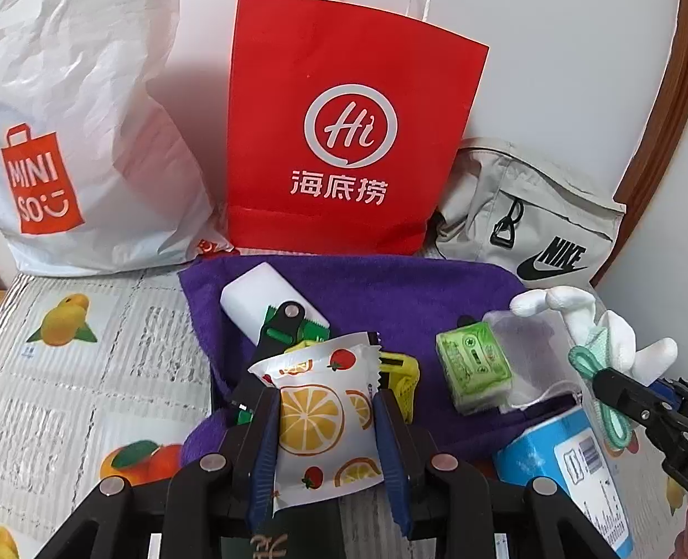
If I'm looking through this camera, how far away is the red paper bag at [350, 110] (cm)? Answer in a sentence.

Measured from the camera, the red paper bag at [350, 110] is 28.3 cm away.

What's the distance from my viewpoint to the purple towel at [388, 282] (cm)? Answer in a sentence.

Looking through the camera, the purple towel at [388, 282] is about 36.2 cm away.

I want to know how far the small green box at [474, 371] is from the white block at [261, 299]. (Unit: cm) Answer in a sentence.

The Euclidean distance from the small green box at [474, 371] to the white block at [261, 299] measures 19.0 cm.

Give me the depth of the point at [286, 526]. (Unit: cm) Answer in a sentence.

The range from the camera to the point at [286, 526] is 13.5 cm.

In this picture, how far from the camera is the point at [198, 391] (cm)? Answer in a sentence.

The estimated depth of the point at [198, 391] from the camera is 23.9 cm.

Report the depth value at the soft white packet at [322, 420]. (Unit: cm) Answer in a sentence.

Along the camera's viewing axis, the soft white packet at [322, 420] is 11.4 cm out.

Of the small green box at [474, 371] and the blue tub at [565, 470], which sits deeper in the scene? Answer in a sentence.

Measured from the camera, the farther of the small green box at [474, 371] and the blue tub at [565, 470] is the small green box.

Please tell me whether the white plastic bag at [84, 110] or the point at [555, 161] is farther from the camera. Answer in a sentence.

Given the white plastic bag at [84, 110] and the point at [555, 161], the farther one from the lens is the point at [555, 161].

